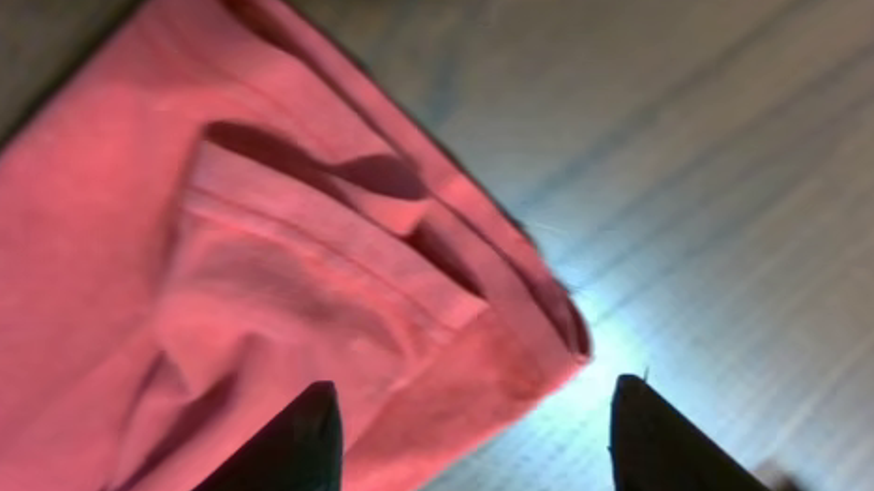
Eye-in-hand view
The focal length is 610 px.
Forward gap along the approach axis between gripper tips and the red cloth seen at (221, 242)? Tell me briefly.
Roughly 8.6 centimetres.

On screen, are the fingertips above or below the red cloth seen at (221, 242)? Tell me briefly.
In the photo, the fingertips are below the red cloth seen at (221, 242).

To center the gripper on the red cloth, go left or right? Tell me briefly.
Left, judging by the image.

